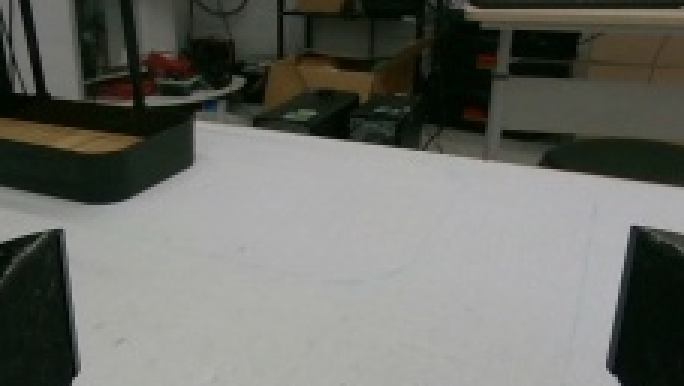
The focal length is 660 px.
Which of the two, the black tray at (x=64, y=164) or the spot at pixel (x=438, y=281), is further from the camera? the black tray at (x=64, y=164)
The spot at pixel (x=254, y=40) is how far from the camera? about 136.5 inches
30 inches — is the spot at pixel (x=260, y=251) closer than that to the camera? yes
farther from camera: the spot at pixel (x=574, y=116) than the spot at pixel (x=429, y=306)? yes
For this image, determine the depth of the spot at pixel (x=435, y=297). about 10.8 inches
